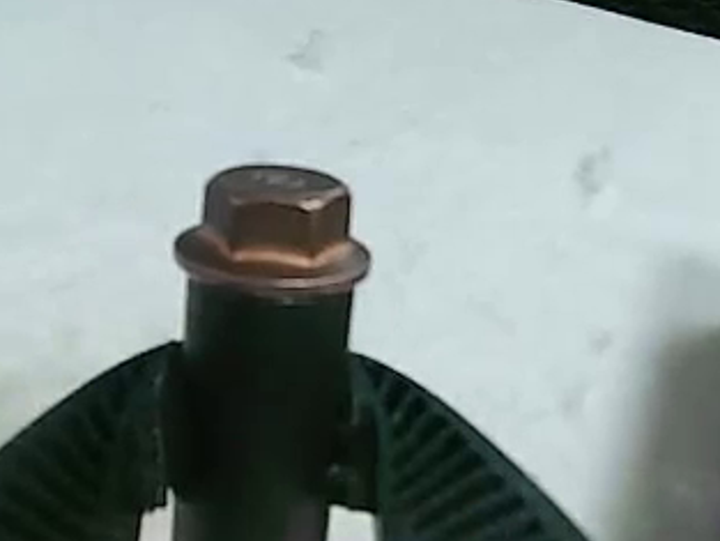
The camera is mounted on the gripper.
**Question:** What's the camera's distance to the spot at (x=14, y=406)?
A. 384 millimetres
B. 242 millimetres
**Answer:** B

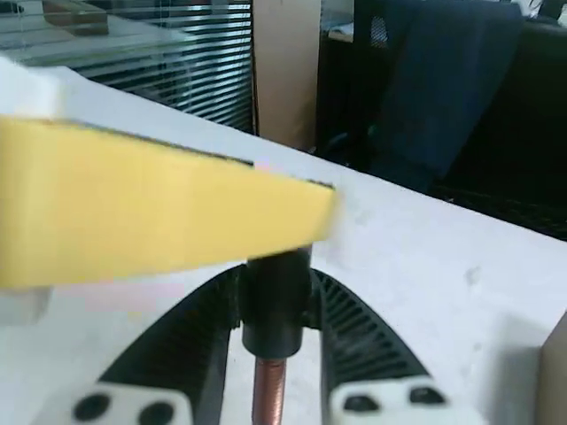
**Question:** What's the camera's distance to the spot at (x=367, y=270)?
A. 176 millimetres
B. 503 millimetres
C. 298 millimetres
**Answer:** C

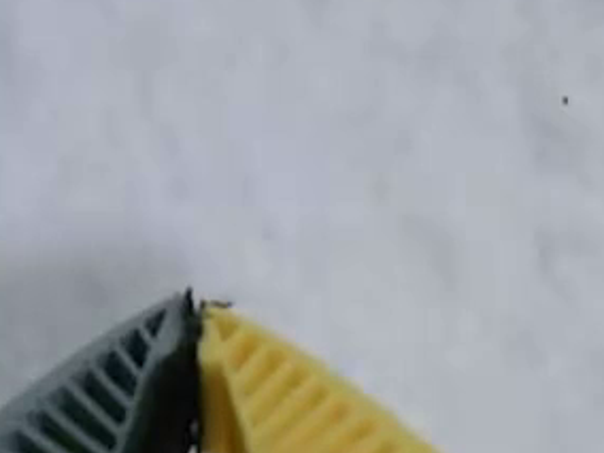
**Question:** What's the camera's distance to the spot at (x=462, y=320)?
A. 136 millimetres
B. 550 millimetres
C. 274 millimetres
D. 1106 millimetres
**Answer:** A

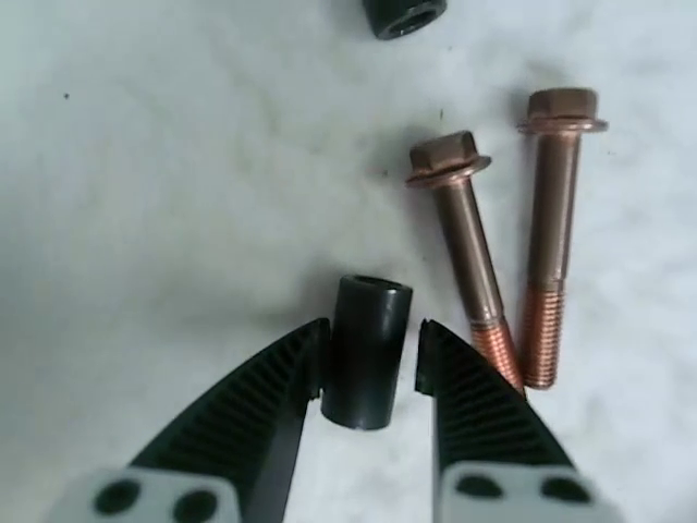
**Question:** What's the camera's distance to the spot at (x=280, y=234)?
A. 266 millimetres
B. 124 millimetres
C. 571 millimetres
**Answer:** B

